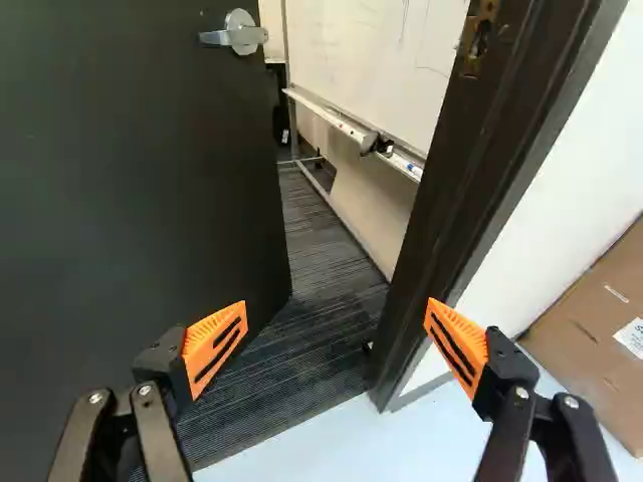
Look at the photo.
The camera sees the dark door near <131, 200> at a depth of 466 mm.
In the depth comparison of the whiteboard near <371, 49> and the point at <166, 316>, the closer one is the point at <166, 316>.
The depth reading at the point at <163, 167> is 496 mm.
